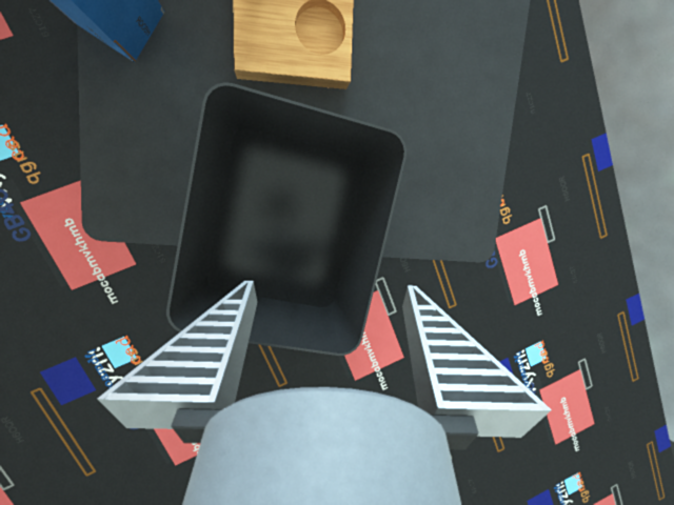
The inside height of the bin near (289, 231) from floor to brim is 0.10 m.
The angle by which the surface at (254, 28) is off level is 0 deg.
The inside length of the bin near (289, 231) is 0.15 m.
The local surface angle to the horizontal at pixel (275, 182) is 0 deg.
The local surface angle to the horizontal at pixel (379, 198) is 90 deg.
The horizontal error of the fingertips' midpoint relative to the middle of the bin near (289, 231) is 0.03 m.
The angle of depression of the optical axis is 77 deg.
